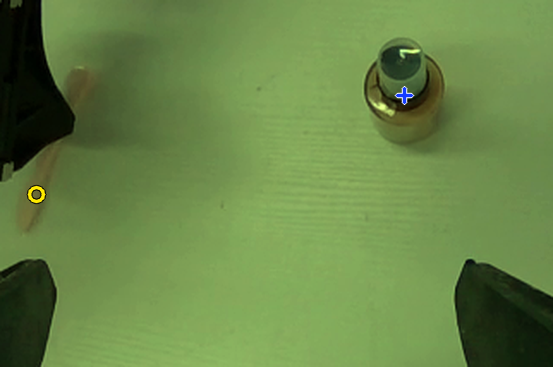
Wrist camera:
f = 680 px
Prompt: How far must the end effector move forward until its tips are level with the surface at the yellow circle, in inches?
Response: 6.9 in

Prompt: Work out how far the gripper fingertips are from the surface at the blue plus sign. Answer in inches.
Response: 6.4 in

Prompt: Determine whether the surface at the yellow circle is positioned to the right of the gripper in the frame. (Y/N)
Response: N

